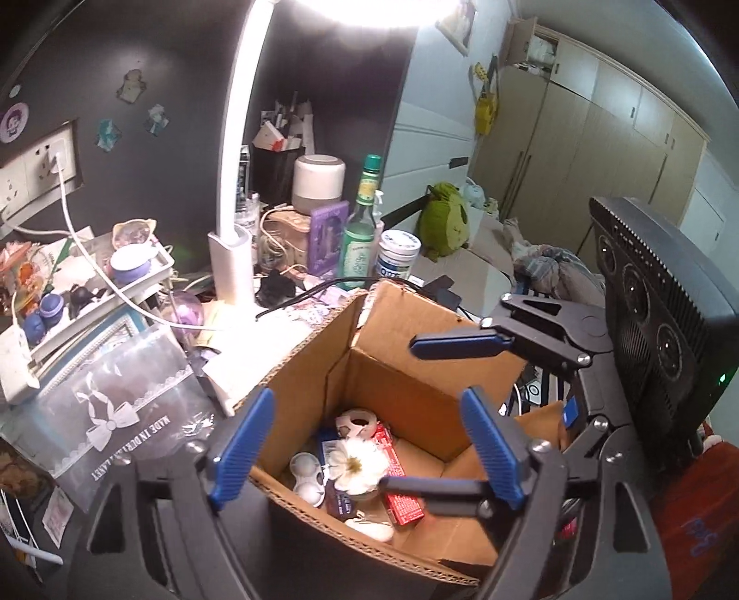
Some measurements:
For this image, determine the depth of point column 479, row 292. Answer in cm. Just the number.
94.9
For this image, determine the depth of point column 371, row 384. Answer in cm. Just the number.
27.9
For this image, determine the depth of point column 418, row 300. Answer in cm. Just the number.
24.4
